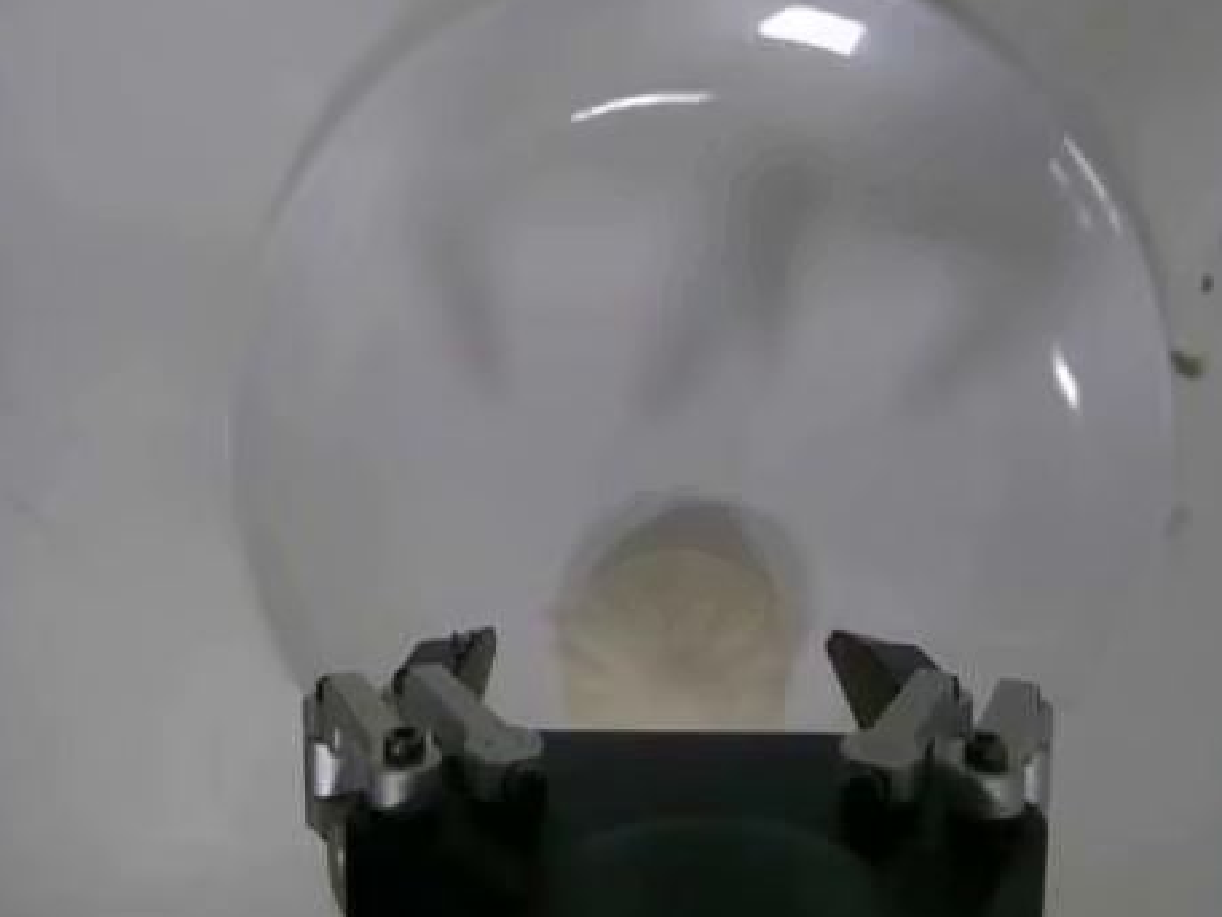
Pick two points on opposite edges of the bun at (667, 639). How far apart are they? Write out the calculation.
Real span ≈ 8.3 cm
Edges: (558, 639), (791, 639)
Span in the image = 791 - 558 = 233 px
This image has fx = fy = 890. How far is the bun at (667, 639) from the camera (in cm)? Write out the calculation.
Distance = focal length · real span / span in the image = 890 · 8.3 / 233 = 31.7 cm
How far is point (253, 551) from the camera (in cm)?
29.1
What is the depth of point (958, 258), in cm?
30.9
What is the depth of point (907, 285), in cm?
31.2
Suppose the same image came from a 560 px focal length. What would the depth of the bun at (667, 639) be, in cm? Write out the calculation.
Distance = focal length · real span / span in the image = 560 · 8.3 / 233 = 19.9 cm
